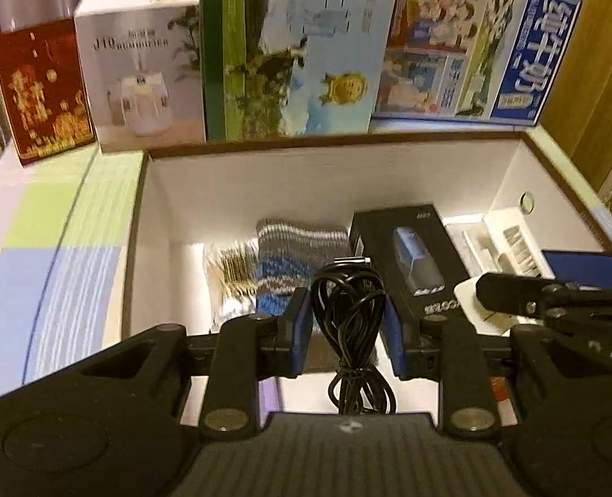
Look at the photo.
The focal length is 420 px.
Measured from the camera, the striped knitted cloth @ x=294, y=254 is 34.8 centimeters away.
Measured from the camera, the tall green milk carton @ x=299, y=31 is 39.0 centimeters away.
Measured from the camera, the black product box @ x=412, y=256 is 33.9 centimeters away.
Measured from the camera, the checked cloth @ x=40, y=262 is 35.7 centimeters away.
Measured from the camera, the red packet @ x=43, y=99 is 39.0 centimeters away.
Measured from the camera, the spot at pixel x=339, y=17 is 38.5 centimeters away.
